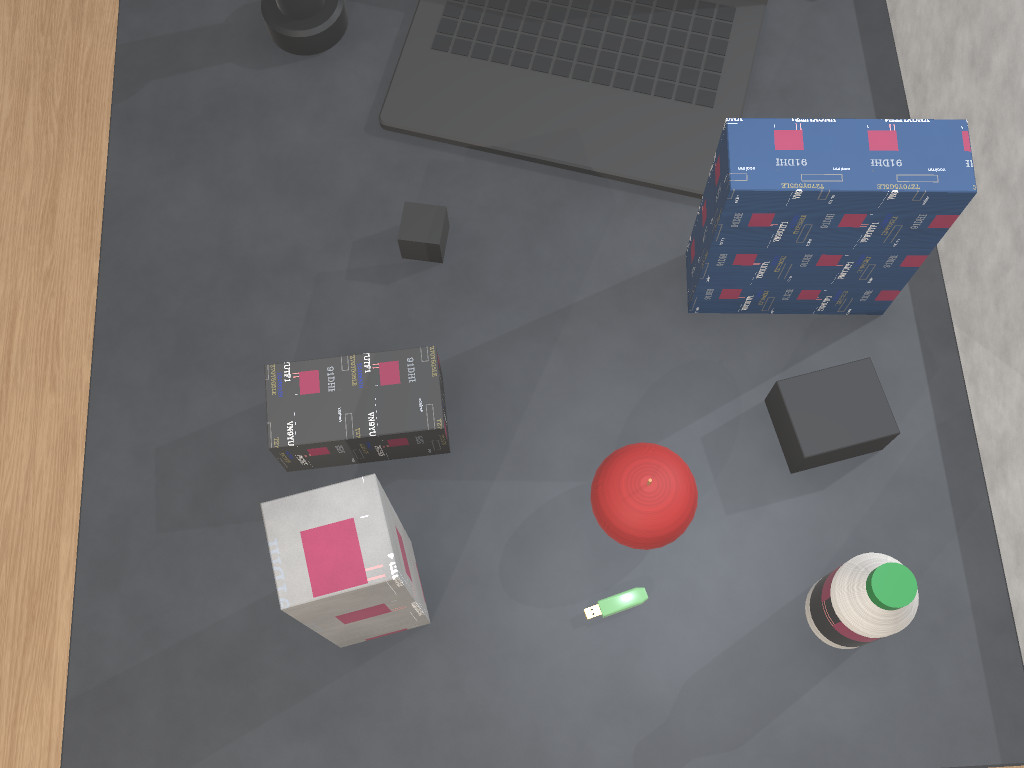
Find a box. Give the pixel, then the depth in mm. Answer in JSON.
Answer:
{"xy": [831, 415], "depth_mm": 842}

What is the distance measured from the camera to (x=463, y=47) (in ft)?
3.288

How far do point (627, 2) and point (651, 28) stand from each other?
37mm

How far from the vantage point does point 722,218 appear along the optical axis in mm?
765

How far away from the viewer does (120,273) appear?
946mm

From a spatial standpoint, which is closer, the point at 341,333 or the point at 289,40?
the point at 341,333

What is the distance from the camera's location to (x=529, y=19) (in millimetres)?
1011

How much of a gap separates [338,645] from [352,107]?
48.3cm

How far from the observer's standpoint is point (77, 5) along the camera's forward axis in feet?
6.992

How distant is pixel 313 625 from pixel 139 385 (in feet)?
1.019

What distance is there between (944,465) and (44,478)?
4.813 feet

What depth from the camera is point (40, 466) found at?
182.1 centimetres

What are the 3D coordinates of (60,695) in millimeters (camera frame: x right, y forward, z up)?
(-702, 1697, -485)

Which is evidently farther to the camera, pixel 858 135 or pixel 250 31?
pixel 250 31

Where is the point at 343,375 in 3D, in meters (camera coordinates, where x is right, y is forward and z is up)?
(-0.129, 0.836, 0.007)

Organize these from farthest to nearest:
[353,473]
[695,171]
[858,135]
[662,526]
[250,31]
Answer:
[250,31] > [695,171] > [353,473] > [662,526] > [858,135]

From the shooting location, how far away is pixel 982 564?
2.788 feet

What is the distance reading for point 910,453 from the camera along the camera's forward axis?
88.1 cm
